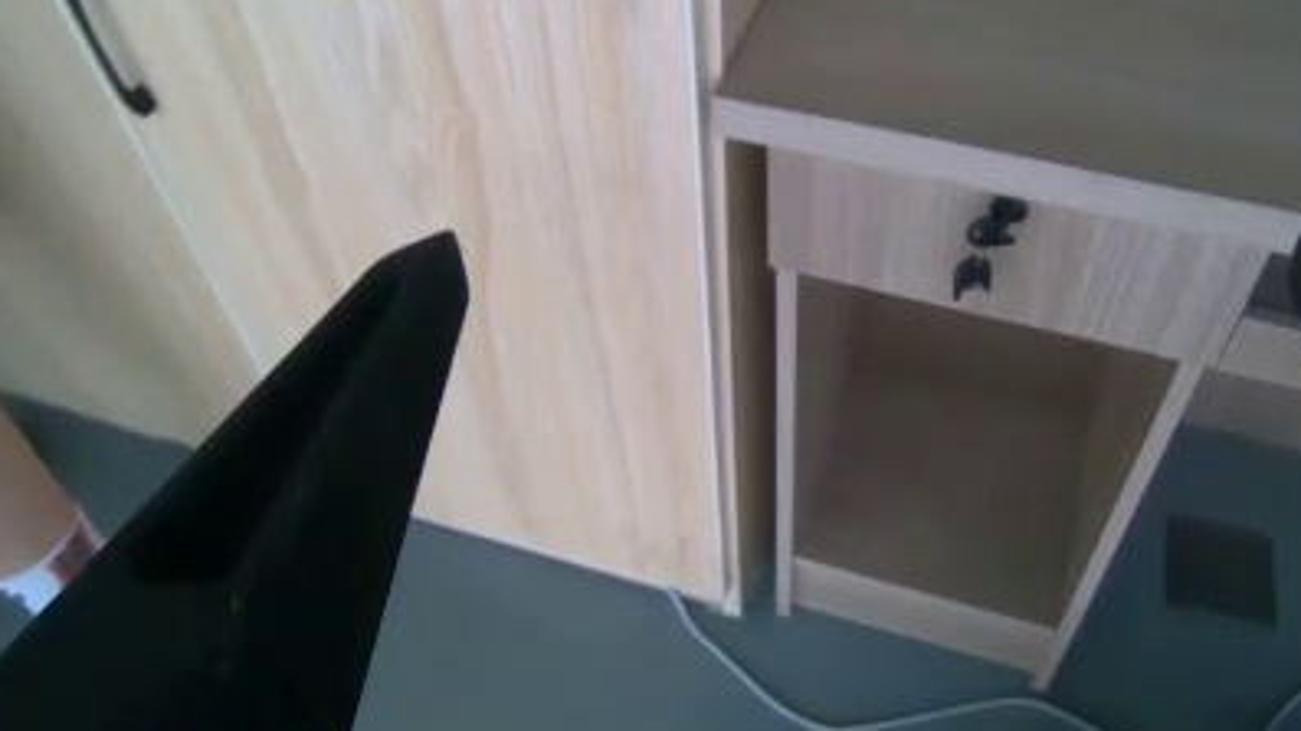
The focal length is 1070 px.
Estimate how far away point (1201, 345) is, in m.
0.612
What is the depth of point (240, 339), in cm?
88.9
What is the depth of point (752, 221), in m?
0.675
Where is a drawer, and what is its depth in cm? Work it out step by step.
Pixel: (1119, 283)
Opposite edges: (770, 205), (1241, 309)
Apparent size = sqrt((1241 - 770)^2 + (309 - 205)^2) = 482 px
Physical size ≈ 26.8 cm
Distance from the camera = focal length * physical size / apparent size = 1070 * 26.8 / 482 = 59.5 cm
